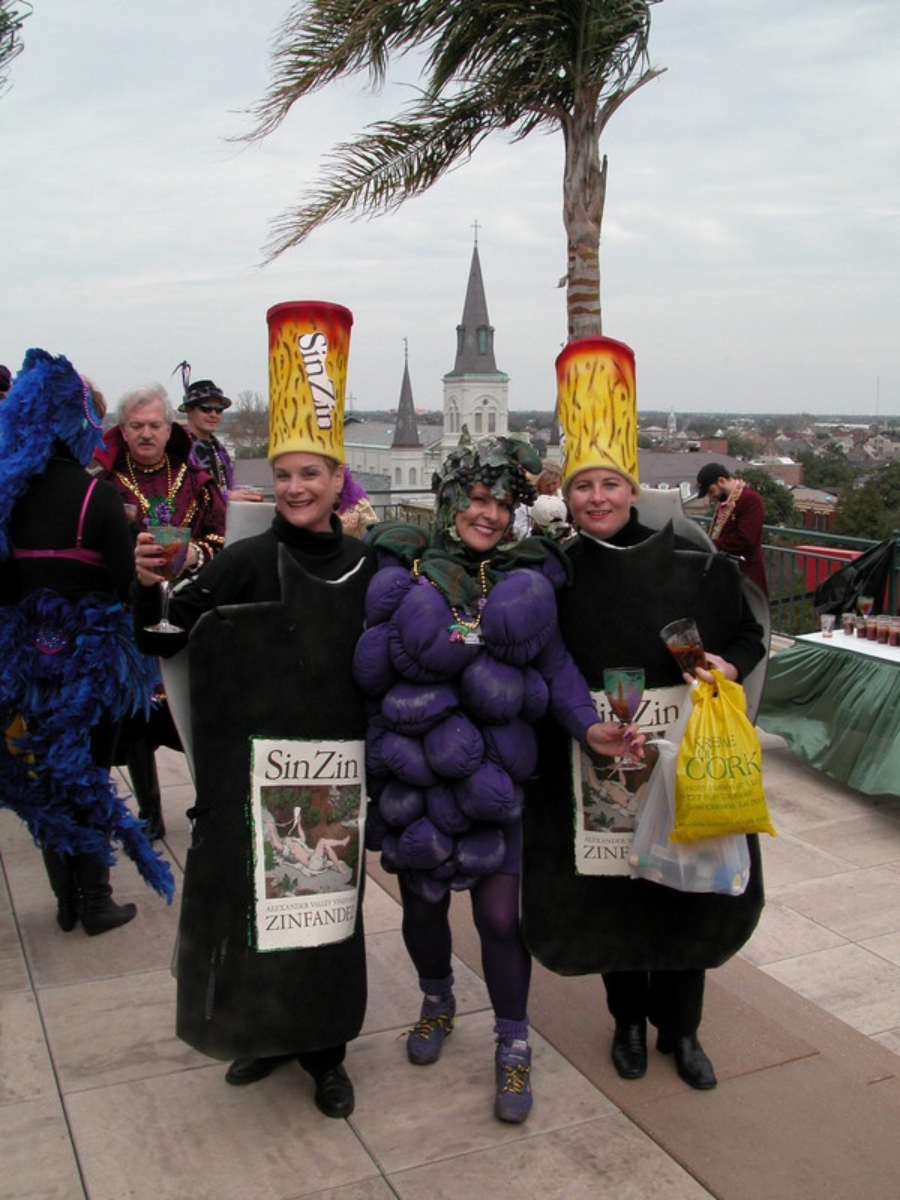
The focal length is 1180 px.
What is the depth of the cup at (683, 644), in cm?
265.0
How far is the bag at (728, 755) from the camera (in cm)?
268.8
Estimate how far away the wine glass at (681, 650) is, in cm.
265.0
